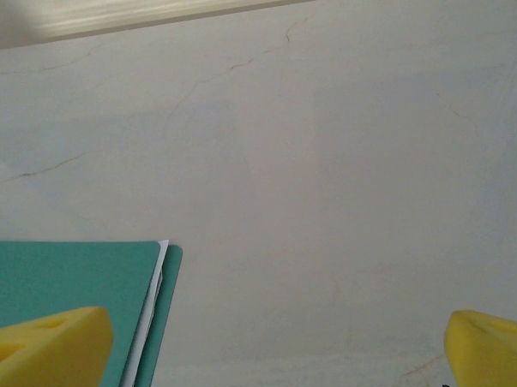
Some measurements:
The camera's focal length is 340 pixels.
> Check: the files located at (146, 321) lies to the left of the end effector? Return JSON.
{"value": true}
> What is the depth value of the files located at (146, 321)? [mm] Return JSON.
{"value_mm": 163}
